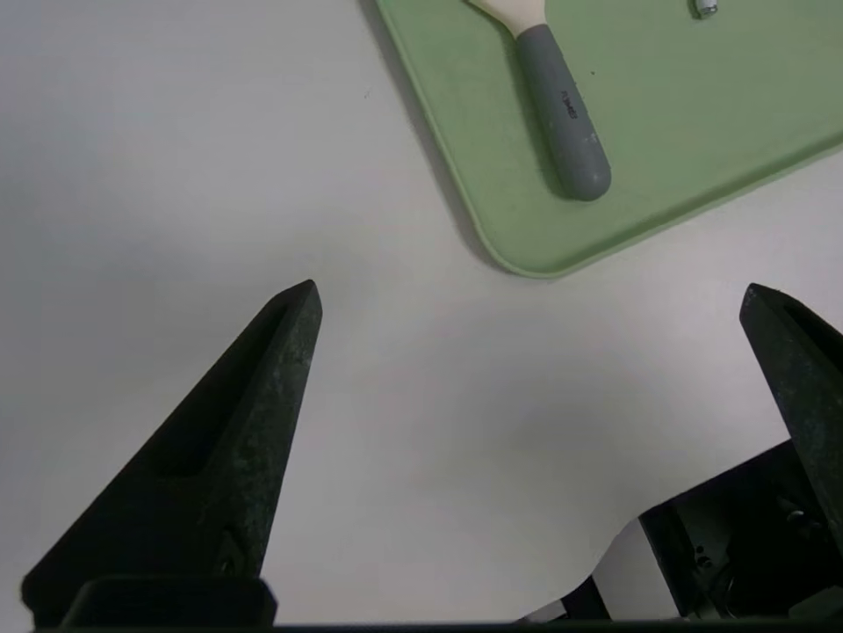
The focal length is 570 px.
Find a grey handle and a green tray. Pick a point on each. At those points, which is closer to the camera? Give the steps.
Grey handle: at (558, 104), depth: about 26.5 cm
Green tray: at (731, 95), depth: about 29.5 cm
Comparison: 26.5 < 29.5
Closer: grey handle
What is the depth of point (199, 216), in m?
0.27
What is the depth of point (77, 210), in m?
0.26
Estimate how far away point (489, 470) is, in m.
0.30
